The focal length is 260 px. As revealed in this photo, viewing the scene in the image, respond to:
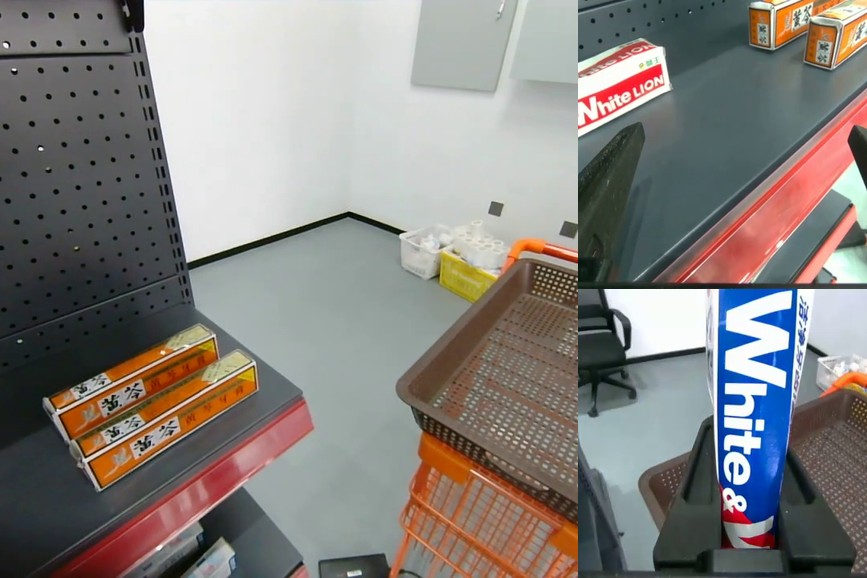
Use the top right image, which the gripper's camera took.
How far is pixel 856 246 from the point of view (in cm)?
96.8

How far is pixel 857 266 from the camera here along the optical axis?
0.92m

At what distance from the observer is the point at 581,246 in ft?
0.23

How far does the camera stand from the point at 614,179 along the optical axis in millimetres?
95

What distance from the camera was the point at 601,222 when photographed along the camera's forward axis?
8.3cm

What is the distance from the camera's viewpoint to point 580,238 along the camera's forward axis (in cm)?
7.0

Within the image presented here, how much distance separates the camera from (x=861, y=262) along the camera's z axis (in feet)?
3.06

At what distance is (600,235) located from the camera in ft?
0.27
